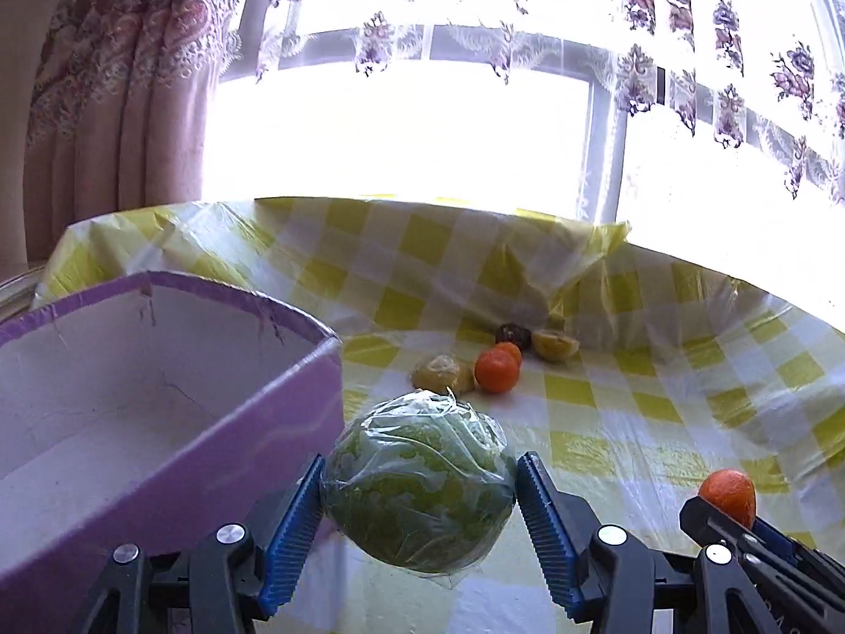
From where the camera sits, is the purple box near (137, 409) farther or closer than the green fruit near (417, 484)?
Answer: Farther
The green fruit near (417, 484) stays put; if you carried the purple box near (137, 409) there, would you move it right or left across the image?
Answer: Right
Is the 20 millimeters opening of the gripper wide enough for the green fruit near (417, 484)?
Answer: No
